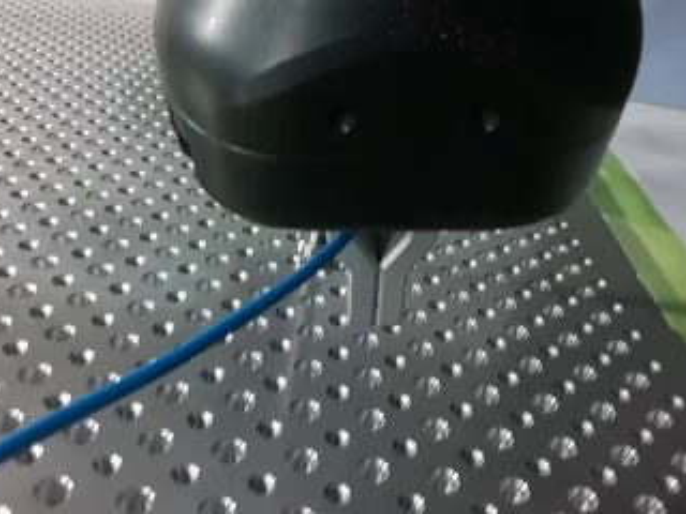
the point at (607, 174) depth value:
442 millimetres
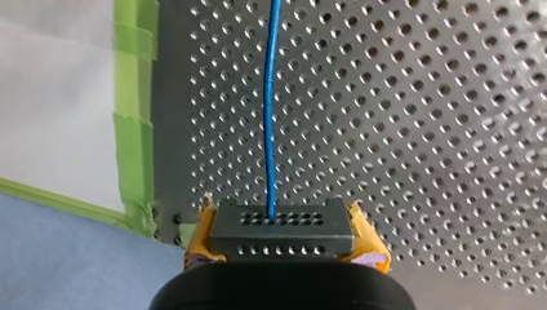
the dark connector at pixel (281, 226) depth value:
114 millimetres
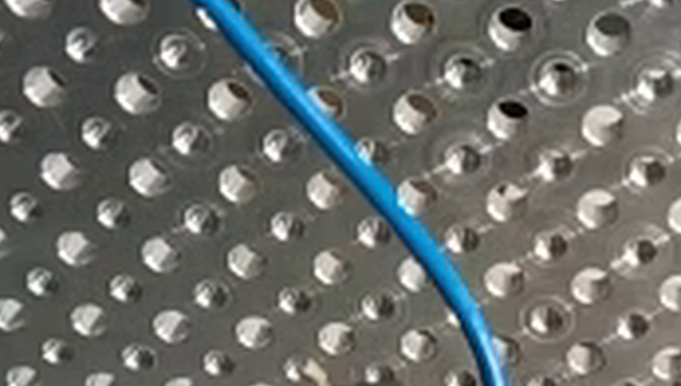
the point at (423, 100) depth value:
256 millimetres
